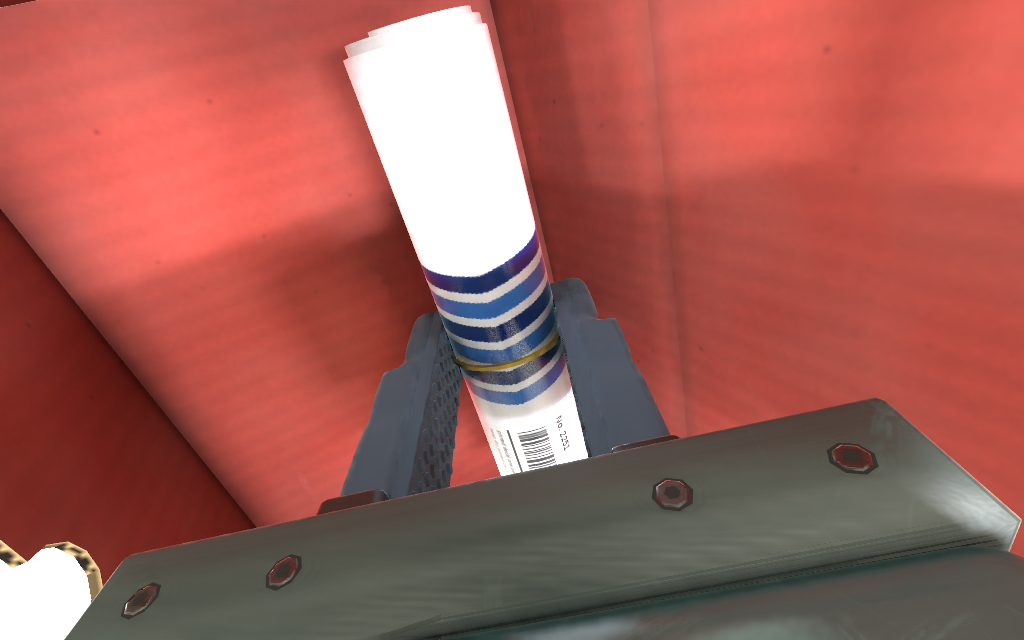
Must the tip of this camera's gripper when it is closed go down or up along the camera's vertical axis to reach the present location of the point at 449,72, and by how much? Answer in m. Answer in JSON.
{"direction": "up", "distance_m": 0.053}

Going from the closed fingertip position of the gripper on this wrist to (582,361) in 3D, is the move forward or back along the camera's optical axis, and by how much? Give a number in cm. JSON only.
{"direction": "back", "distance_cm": 4.6}

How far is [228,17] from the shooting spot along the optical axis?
0.134m

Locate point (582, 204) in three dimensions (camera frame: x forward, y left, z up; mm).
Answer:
(168, -25, 41)

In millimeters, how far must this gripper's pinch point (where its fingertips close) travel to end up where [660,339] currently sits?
56

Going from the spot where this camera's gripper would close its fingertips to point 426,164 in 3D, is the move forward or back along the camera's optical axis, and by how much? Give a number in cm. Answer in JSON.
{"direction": "back", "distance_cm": 4.5}

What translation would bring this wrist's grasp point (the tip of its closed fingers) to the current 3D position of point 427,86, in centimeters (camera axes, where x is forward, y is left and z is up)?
(-5.3, 1.5, 5.0)

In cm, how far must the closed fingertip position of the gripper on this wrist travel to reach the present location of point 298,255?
7.7

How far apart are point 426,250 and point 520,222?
0.082 ft

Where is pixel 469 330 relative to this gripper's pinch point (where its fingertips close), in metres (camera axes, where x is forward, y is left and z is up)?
(-0.023, 0.009, -0.002)

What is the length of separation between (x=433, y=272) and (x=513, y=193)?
0.029 metres

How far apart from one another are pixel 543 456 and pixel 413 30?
12.1cm

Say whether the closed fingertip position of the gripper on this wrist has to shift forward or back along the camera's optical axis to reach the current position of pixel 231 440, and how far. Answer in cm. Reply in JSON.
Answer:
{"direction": "forward", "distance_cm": 2.5}

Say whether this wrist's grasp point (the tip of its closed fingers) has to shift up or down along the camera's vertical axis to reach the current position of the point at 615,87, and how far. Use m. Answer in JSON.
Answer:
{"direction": "up", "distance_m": 0.065}

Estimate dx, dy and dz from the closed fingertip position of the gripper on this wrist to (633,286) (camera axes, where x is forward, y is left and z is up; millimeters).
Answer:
(12, -44, 12)

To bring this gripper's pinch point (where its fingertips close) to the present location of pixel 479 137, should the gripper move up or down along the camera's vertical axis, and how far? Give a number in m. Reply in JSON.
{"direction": "up", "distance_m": 0.042}

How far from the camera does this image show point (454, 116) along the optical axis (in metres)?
0.103

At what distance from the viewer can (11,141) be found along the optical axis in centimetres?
12.5

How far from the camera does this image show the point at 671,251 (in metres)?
0.141

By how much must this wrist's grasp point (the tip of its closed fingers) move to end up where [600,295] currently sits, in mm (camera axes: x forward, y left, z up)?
(33, -37, 10)
